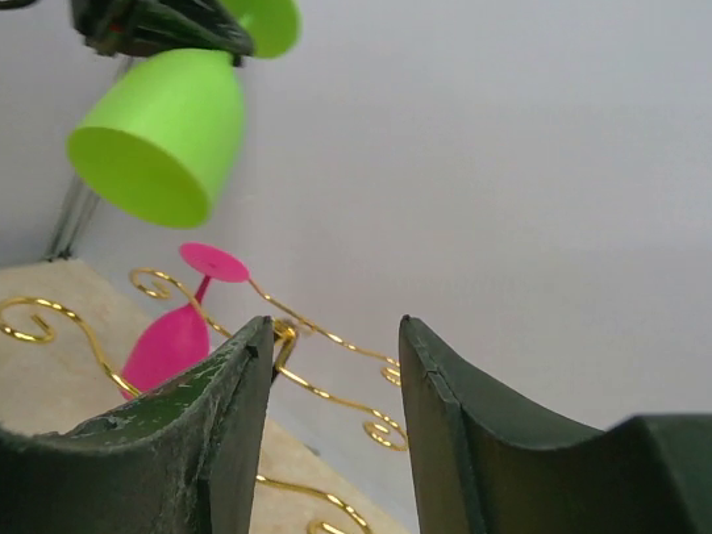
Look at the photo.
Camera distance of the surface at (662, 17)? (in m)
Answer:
0.569 metres.
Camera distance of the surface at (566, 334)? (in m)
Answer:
0.655 metres.
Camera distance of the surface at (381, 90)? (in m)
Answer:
0.685 metres.
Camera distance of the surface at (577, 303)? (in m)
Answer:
0.646 metres.
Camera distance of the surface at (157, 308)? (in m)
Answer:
0.849 metres.
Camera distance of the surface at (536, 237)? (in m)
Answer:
0.650 metres.
